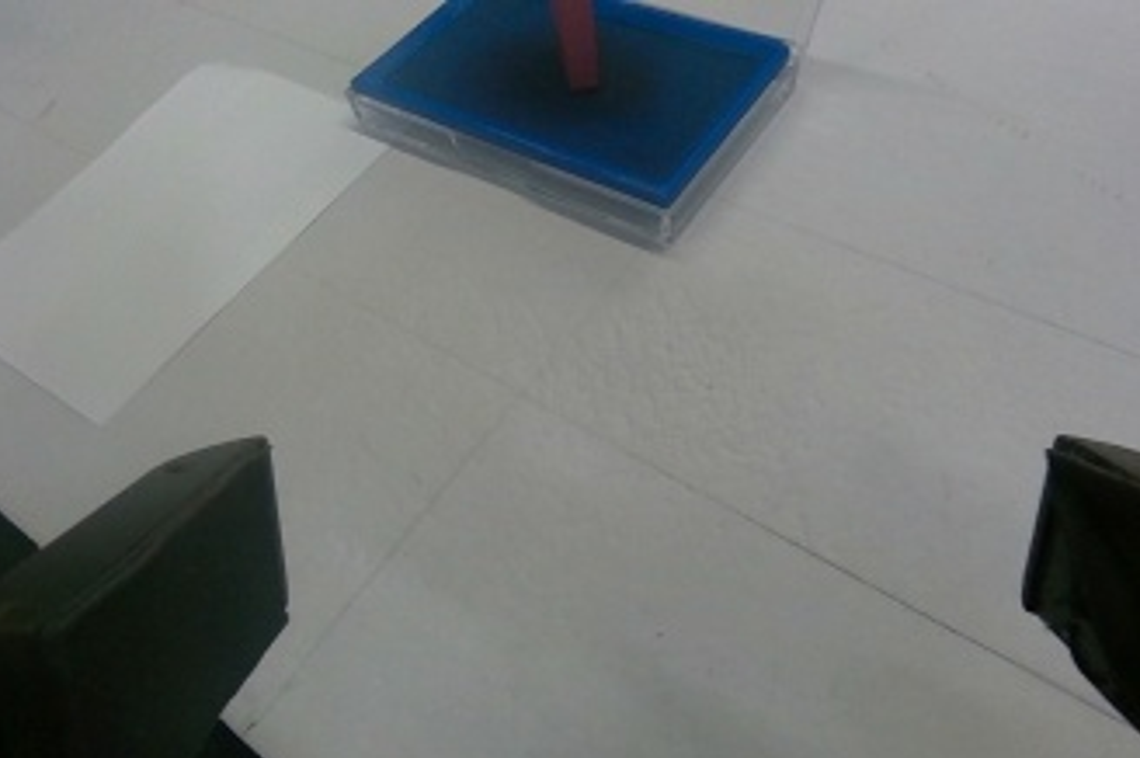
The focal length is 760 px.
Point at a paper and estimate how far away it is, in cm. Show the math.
Location: (99, 286)
Edge pixels: (11, 364), (295, 88)
Apparent size = sqrt((295 - 11)^2 + (364 - 88)^2) = 396 px
Physical size: about 14.5 cm
Distance from the camera = focal length * physical size / apparent size = 760 * 14.5 / 396 = 27.8 cm
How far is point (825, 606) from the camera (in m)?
0.172
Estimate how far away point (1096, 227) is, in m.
0.220
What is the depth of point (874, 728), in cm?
15.8
